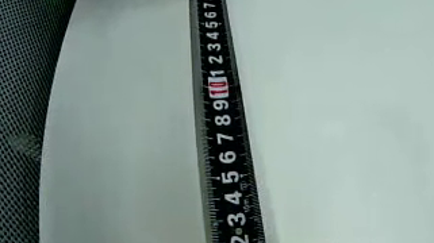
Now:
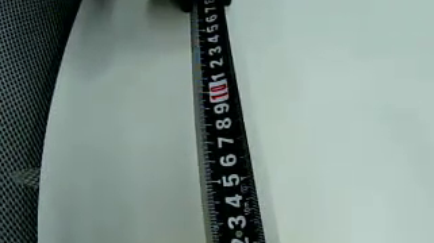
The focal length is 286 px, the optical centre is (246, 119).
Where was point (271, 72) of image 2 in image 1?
[260, 18]
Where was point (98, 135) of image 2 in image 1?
[104, 76]
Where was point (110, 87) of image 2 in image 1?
[116, 37]
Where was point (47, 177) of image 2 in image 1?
[54, 117]
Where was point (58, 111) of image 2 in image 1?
[67, 61]
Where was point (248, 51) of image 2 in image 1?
[240, 4]
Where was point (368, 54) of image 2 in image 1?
[347, 6]
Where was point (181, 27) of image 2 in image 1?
out of view
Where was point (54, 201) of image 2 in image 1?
[59, 138]
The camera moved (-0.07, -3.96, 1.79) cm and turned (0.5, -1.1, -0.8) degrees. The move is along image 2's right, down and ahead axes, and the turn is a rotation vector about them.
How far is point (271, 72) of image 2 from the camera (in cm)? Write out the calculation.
In image 1: (260, 18)
Lens distortion: too large to triangulate
Depth ≈ 17.5 cm
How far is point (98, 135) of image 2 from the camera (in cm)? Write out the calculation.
In image 1: (104, 76)
Lens distortion: too large to triangulate
Depth ≈ 16.4 cm
